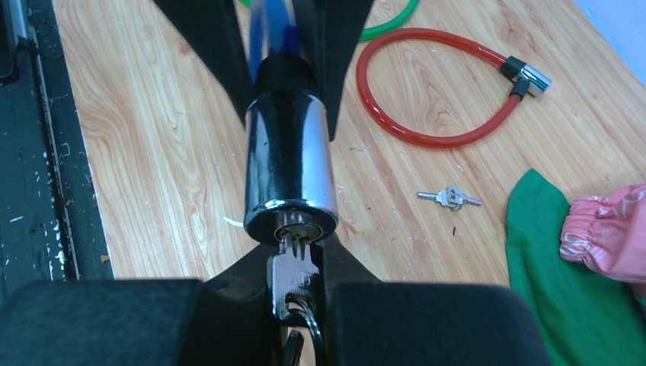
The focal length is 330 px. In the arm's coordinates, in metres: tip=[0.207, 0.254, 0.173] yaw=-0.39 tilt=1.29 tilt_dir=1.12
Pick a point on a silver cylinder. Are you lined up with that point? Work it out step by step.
Silver cylinder: pixel (290, 198)
Where the gripper would land if lowered vertically: (276, 274)
Error right in the picture ≈ -0.015 m (measured in the arm's xy plane; from this camera angle, the point appears right of the landing spot)
Error up in the picture ≈ -0.015 m (measured in the arm's xy plane; from this camera angle, the point appears above the landing spot)
Picture right, in the arm's axes = (cos(yaw), sin(yaw)) = (cos(-0.39), sin(-0.39)) = (0.925, -0.380)
Picture up, in the arm's axes = (-sin(yaw), cos(yaw)) = (0.380, 0.925)
Move = error right × picture right + error up × picture up = -0.015 × (0.925, -0.380) + (-0.015) × (0.380, 0.925) = (-0.020, -0.008) m
Target = tip + move = (0.207, 0.254) + (-0.020, -0.008) = (0.187, 0.246) m
Distance to move = √((-0.020)² + (-0.008)²) = 0.022 m
Lined up (within 0.02 m)? 0.022 ≥ 0.02, so no
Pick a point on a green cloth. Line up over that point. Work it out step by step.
Green cloth: pixel (582, 304)
Where the gripper would land if lowered vertically: (276, 274)
Error right in the picture ≈ 0.306 m
Error up in the picture ≈ -0.021 m
Picture right, in the arm's axes = (cos(yaw), sin(yaw)) = (cos(-0.39), sin(-0.39)) = (0.925, -0.380)
Picture up, in the arm's axes = (-sin(yaw), cos(yaw)) = (0.380, 0.925)
Move = error right × picture right + error up × picture up = 0.306 × (0.925, -0.380) + (-0.021) × (0.380, 0.925) = (0.275, -0.136) m
Target = tip + move = (0.207, 0.254) + (0.275, -0.136) = (0.482, 0.118) m
Distance to move = √(0.275² + (-0.136)²) = 0.307 m
Lined up before moving (within 0.02 m)? 0.307 ≥ 0.02, so no
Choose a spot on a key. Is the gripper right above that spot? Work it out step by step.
Key: pixel (292, 271)
Where the gripper would land if lowered vertically: (276, 274)
Error right in the picture ≈ -0.013 m (measured in the arm's xy plane; from this camera angle, the point appears right of the landing spot)
Error up in the picture ≈ -0.030 m
Picture right, in the arm's axes = (cos(yaw), sin(yaw)) = (cos(-0.39), sin(-0.39)) = (0.925, -0.380)
Picture up, in the arm's axes = (-sin(yaw), cos(yaw)) = (0.380, 0.925)
Move = error right × picture right + error up × picture up = -0.013 × (0.925, -0.380) + (-0.030) × (0.380, 0.925) = (-0.023, -0.023) m
Target = tip + move = (0.207, 0.254) + (-0.023, -0.023) = (0.184, 0.231) m
Distance to move = √((-0.023)² + (-0.023)²) = 0.033 m
Lined up (within 0.02 m)? 0.033 ≥ 0.02, so no
